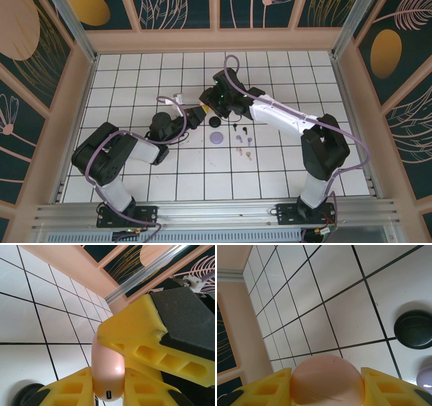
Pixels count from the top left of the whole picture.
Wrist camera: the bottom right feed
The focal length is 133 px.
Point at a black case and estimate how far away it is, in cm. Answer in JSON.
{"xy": [414, 329], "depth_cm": 15.7}
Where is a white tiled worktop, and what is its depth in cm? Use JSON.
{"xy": [334, 285], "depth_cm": 24.7}
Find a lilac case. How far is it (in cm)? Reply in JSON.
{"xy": [426, 377], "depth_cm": 15.8}
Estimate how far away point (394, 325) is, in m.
0.174
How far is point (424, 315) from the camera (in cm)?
14.9
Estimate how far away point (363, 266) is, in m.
0.202
